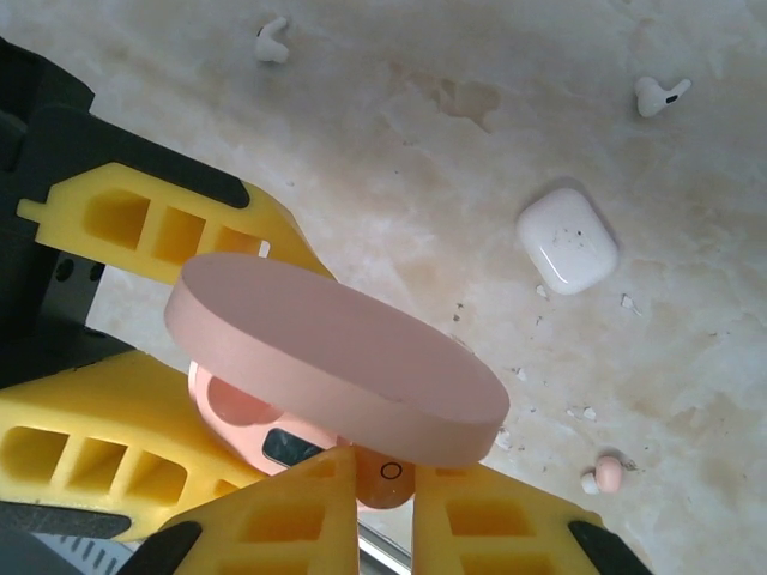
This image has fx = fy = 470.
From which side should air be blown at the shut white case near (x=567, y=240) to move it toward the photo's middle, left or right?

right

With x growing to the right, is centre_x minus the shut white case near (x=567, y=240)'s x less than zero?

yes

